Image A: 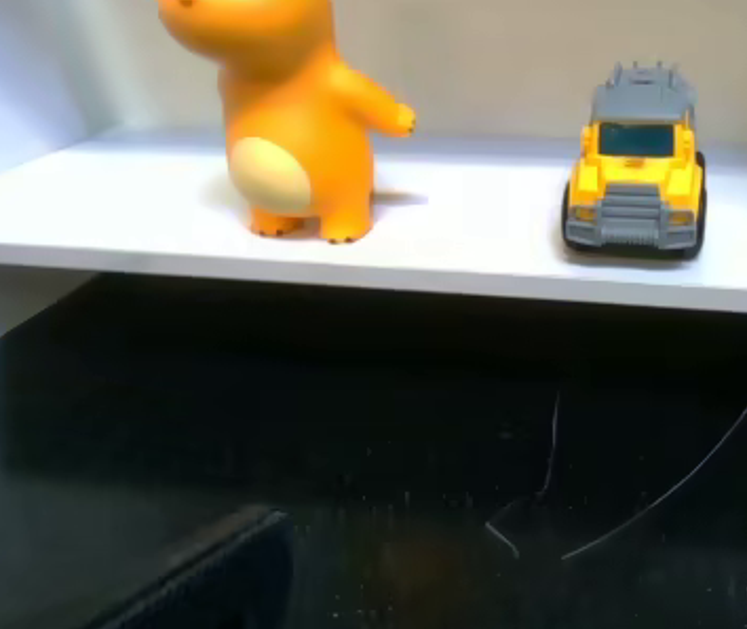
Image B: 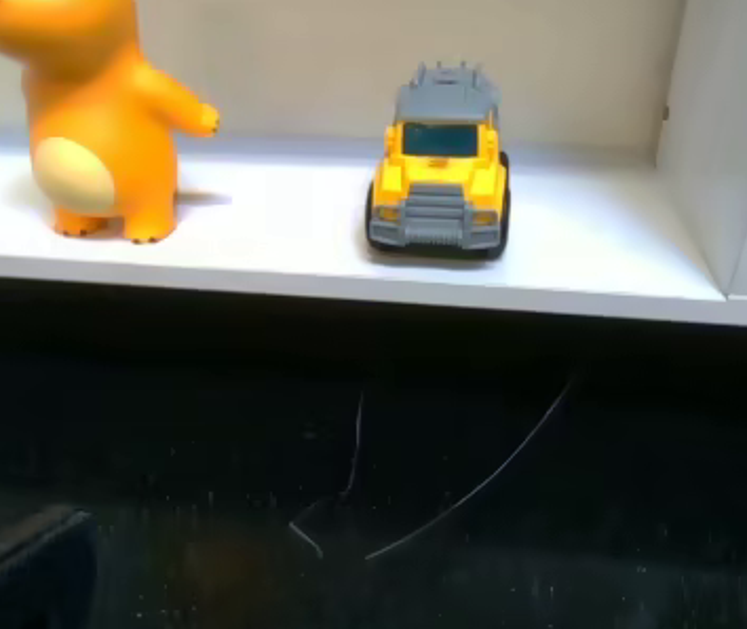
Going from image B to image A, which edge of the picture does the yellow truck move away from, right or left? left
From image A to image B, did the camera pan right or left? right
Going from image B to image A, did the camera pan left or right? left
